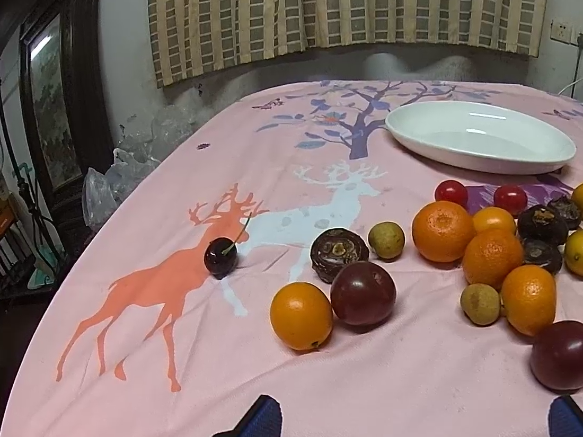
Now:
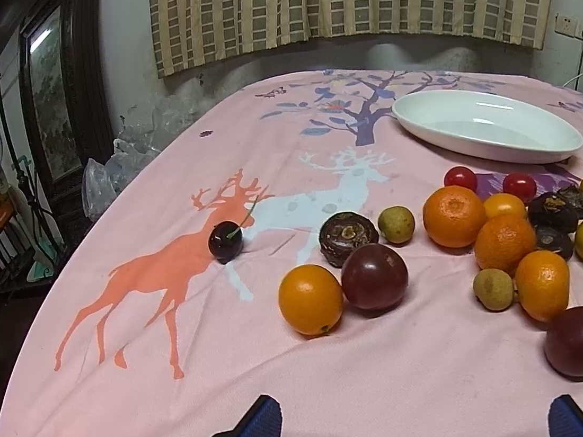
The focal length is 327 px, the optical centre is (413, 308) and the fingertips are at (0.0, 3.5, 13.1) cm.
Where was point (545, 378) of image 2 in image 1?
[532, 391]
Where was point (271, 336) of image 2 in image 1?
[264, 351]
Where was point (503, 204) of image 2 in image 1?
[492, 218]
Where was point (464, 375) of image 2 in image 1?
[452, 388]
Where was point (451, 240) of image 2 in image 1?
[440, 255]
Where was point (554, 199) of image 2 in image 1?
[542, 212]
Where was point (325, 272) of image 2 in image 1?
[315, 289]
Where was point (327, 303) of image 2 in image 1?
[317, 320]
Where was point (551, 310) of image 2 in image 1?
[537, 324]
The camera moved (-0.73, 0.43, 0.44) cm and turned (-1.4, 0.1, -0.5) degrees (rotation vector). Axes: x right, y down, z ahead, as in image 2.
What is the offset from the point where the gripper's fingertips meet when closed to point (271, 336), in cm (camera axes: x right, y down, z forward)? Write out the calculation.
Match in image 1: (264, 351)
Lens distortion: too large to triangulate
Depth ~ 17.9 cm
Right of the camera ~ -8.4 cm
Down from the camera ~ 1.6 cm
Offset = (right, down, depth) - fingertips = (-8.4, 1.6, 17.9) - (0.0, 3.5, 13.1) = (-8.4, -1.9, 4.8) cm
Would closing now pinch that exact spot? no
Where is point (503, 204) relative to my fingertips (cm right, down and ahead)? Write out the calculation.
Match in image 1: (492, 218)
Lens distortion: too large to triangulate
Depth ~ 23.3 cm
Right of the camera ~ 6.8 cm
Down from the camera ~ -7.9 cm
Offset = (right, down, depth) - fingertips = (6.8, -7.9, 23.3) - (0.0, 3.5, 13.1) = (6.8, -11.4, 10.2) cm
Would closing now pinch that exact spot? no
